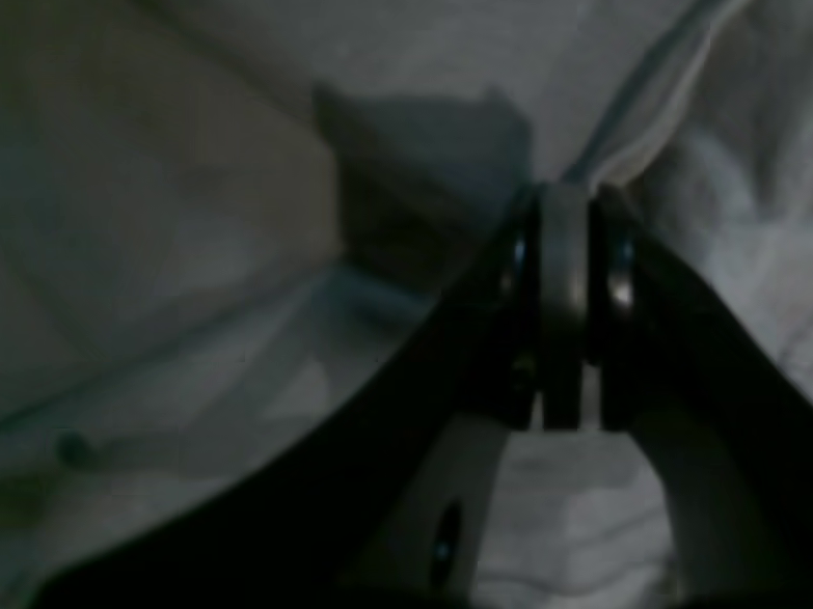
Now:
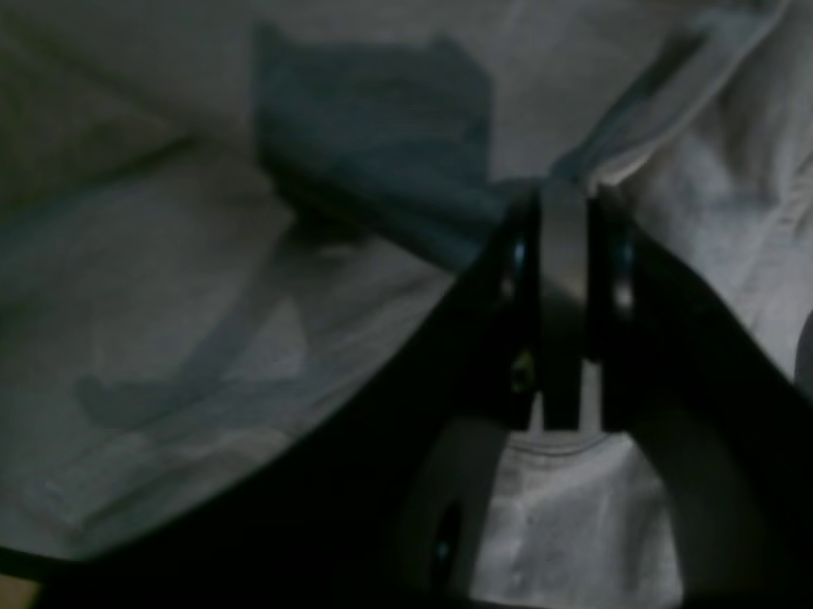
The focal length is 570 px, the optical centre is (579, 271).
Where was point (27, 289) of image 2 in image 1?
[85, 444]
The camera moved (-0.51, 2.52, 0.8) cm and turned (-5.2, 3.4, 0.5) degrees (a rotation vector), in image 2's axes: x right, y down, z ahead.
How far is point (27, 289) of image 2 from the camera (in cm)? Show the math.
Match in image 1: (85, 444)
Lens distortion: too large to triangulate
Depth ≈ 11.7 cm
